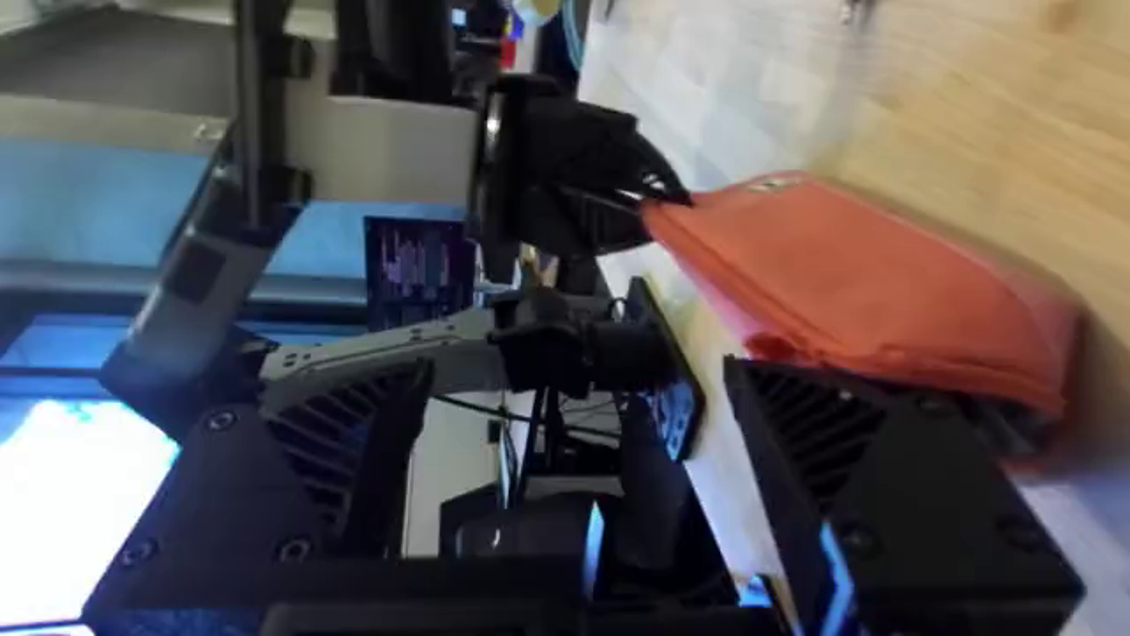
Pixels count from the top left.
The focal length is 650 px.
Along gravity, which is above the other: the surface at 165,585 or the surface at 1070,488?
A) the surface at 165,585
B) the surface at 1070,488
A
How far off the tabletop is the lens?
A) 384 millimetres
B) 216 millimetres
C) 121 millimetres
B
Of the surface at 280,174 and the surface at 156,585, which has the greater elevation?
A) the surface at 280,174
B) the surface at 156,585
A
